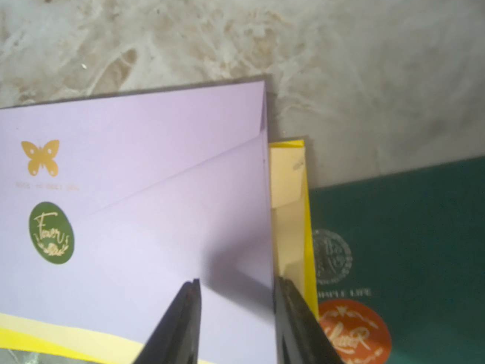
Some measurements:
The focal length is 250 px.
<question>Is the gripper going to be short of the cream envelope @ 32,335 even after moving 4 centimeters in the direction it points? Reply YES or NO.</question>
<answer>NO</answer>
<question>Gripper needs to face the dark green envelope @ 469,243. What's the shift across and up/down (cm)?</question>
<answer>7.3 centimeters to the right, 2.8 centimeters up</answer>
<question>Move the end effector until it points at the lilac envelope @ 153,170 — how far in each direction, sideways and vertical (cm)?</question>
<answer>3.5 centimeters to the left, 3.7 centimeters up</answer>
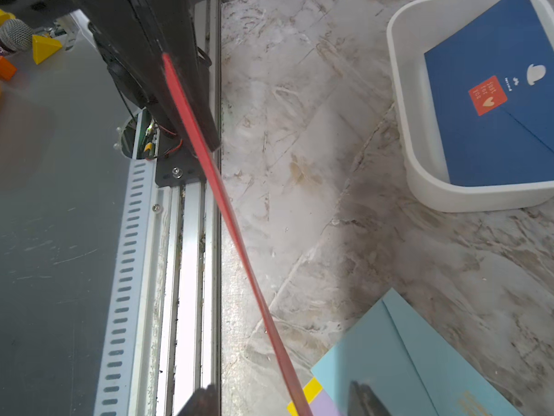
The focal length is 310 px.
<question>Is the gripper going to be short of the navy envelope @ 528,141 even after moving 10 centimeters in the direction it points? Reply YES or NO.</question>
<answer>YES</answer>
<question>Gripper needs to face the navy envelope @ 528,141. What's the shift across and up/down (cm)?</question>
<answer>22.5 centimeters to the right, 2.6 centimeters up</answer>
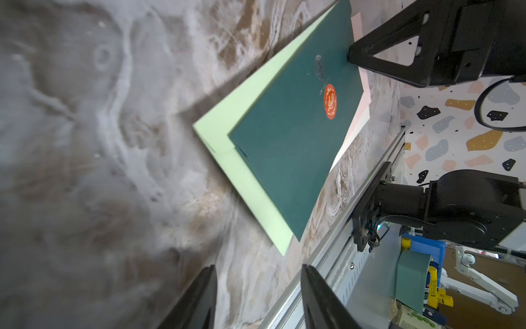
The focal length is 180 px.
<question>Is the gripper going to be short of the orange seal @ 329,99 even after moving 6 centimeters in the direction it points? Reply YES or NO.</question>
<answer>YES</answer>
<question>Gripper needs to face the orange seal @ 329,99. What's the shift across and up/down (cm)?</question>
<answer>6.7 centimeters to the right, 6.5 centimeters up</answer>
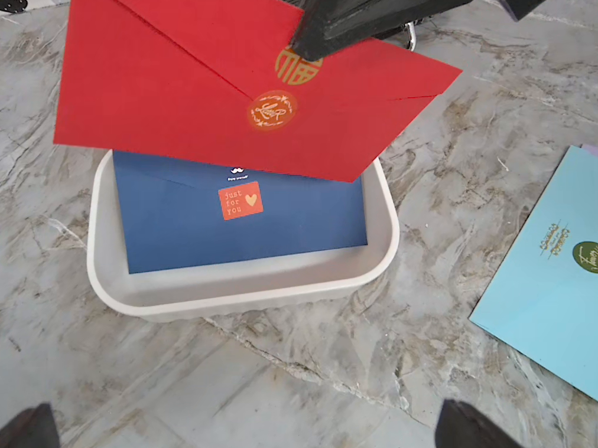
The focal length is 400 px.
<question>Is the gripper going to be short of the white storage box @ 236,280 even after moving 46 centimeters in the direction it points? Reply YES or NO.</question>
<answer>NO</answer>
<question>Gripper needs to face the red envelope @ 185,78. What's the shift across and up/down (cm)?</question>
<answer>3.1 centimeters to the left, 4.9 centimeters up</answer>
